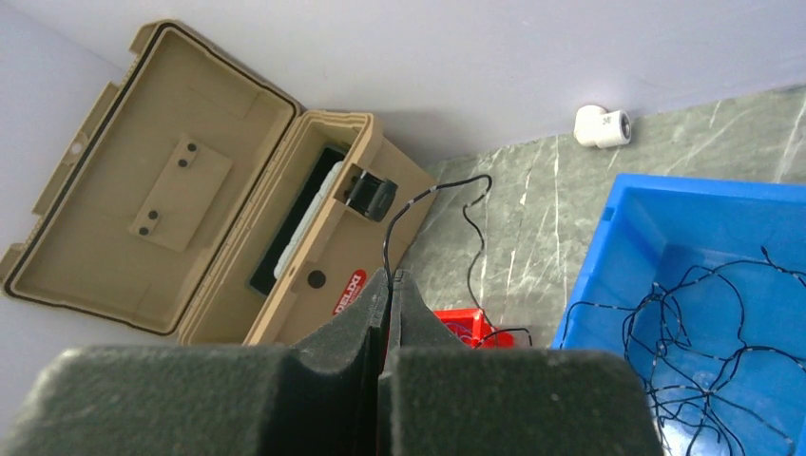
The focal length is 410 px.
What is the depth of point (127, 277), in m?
0.648
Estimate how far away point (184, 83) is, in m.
0.623
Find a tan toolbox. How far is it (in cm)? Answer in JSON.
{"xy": [222, 199], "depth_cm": 68.9}
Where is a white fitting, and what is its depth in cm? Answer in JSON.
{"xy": [603, 128], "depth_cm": 45.4}
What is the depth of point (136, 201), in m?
0.628
